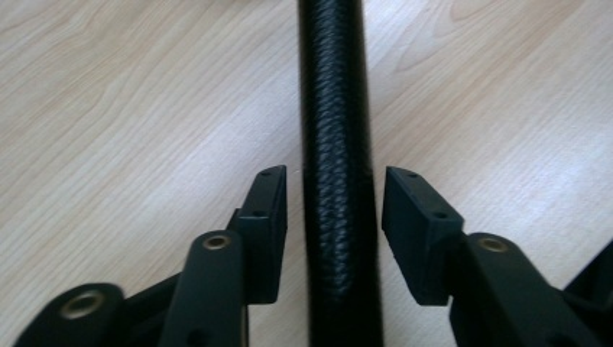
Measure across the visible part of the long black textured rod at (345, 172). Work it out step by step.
Physical size ≈ 2.0 cm
Endpoints: (304, 174), (371, 172)
Apparent size = sqrt((371 - 304)^2 + (174 - 172)^2) = 67 px
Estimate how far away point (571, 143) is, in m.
0.168
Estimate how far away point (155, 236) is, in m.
0.184
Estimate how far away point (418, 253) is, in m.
0.080
